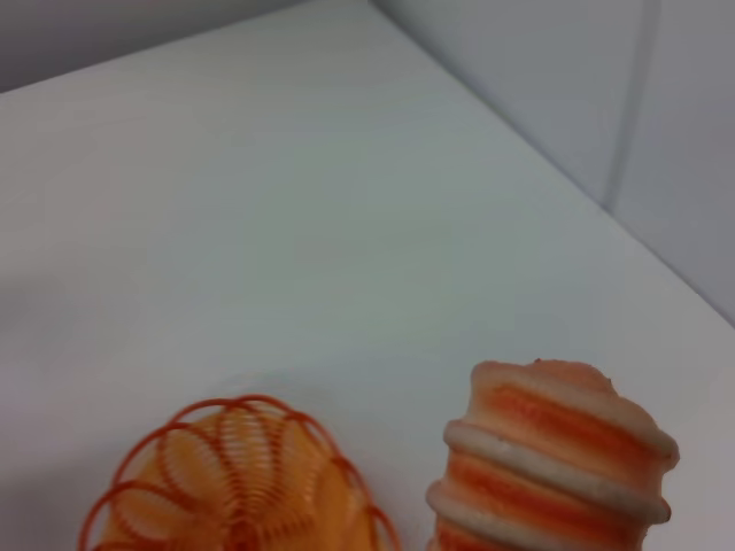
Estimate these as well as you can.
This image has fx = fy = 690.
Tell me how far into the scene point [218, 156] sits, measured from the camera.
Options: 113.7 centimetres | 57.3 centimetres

57.3 centimetres

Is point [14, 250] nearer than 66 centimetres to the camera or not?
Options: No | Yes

Yes

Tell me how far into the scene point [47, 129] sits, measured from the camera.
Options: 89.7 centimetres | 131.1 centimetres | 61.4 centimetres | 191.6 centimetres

61.4 centimetres

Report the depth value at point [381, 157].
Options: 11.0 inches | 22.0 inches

22.0 inches

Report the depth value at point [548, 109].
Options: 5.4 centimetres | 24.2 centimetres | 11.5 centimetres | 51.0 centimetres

51.0 centimetres

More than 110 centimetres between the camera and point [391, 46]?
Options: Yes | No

No

